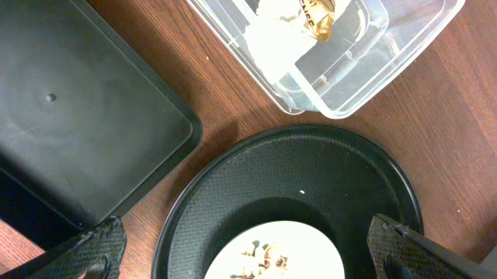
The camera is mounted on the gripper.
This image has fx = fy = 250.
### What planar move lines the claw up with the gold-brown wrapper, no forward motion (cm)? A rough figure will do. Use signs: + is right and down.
+8, -7

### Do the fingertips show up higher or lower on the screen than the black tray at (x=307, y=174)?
lower

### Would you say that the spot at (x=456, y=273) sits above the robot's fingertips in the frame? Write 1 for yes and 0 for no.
0

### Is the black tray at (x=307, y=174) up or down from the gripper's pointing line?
down

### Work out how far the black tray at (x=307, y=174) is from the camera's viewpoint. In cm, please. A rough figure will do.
32

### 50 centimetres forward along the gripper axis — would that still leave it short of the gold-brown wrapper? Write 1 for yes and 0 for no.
0

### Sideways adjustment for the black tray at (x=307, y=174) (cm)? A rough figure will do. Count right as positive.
+8

